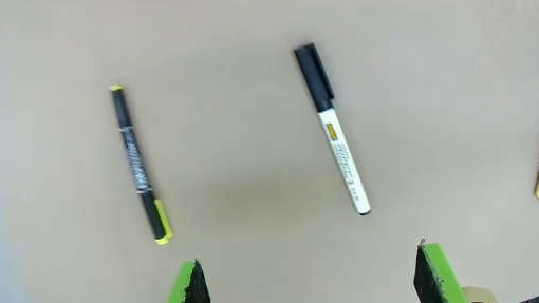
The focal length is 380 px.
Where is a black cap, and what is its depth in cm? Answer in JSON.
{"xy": [305, 55], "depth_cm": 26.7}
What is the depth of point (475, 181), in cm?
29.0
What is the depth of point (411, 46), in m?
0.272
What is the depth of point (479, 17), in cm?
26.5
